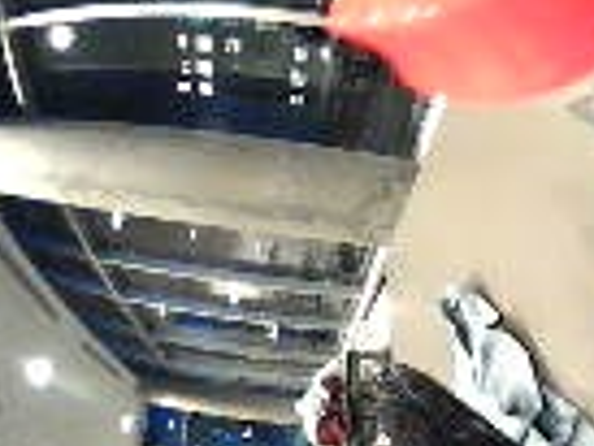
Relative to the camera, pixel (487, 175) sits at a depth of 0.482 metres.
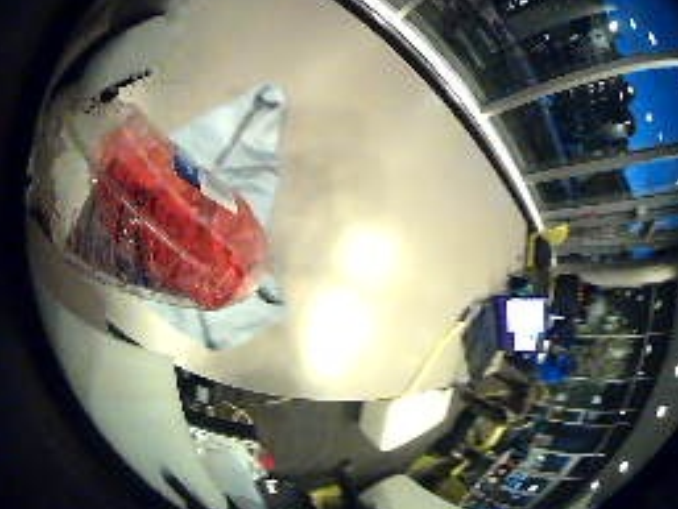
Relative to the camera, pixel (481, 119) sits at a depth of 1.233 metres.
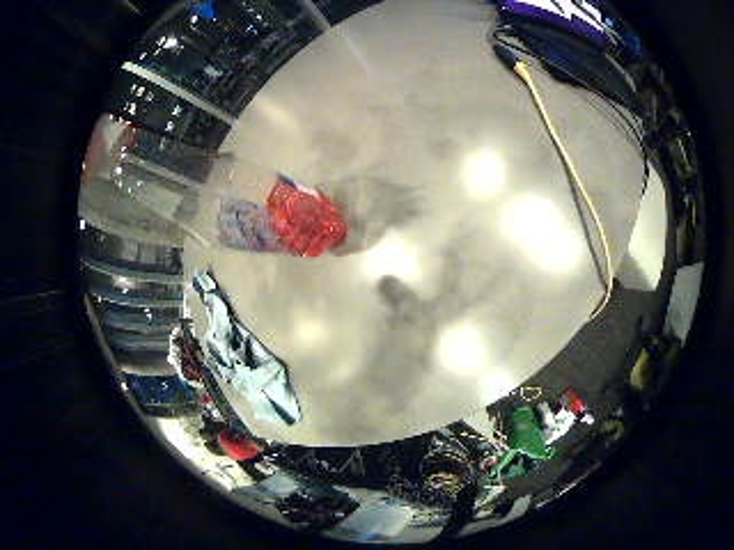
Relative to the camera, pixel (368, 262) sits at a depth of 0.177 metres.
